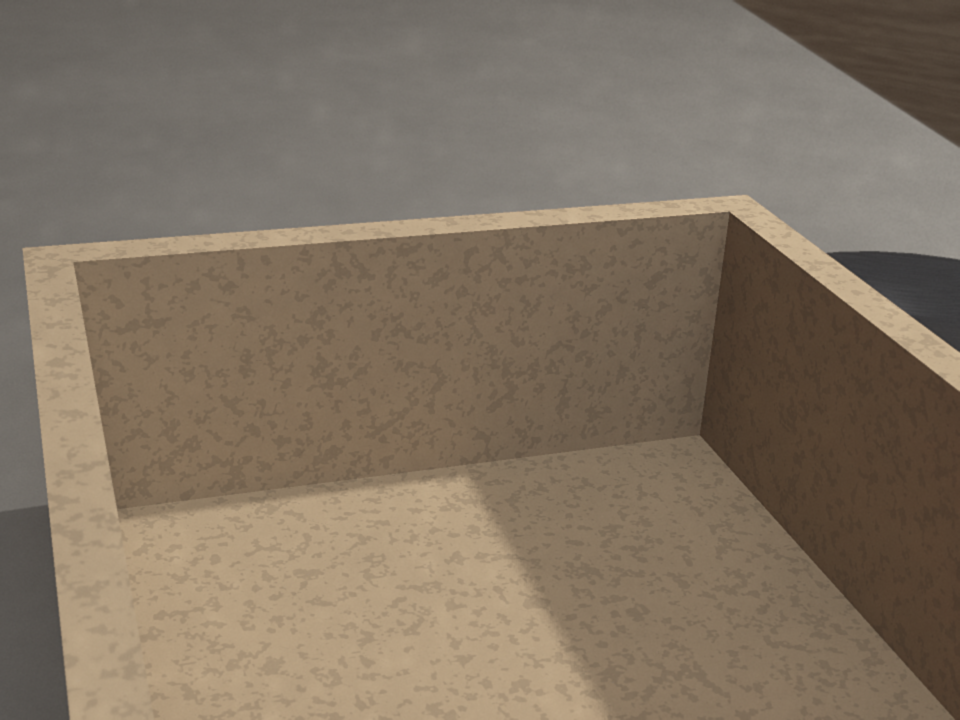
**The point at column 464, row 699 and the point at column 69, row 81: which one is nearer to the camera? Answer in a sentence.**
The point at column 464, row 699 is in front.

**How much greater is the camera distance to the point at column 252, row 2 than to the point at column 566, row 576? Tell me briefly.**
About 21.5 in further away.

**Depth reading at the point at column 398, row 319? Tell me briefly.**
Depth: 15.0 in.

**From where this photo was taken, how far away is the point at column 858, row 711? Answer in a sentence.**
It's 12.7 in away.

